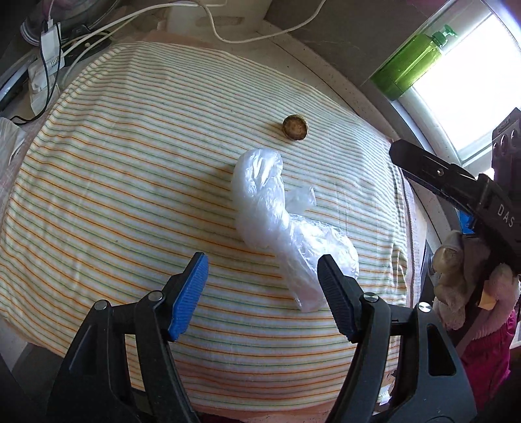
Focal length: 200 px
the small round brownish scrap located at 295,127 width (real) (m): 0.03
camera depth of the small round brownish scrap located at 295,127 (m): 0.23
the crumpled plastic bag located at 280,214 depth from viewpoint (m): 0.16
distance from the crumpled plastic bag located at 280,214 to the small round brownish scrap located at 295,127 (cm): 13
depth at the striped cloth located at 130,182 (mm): 153
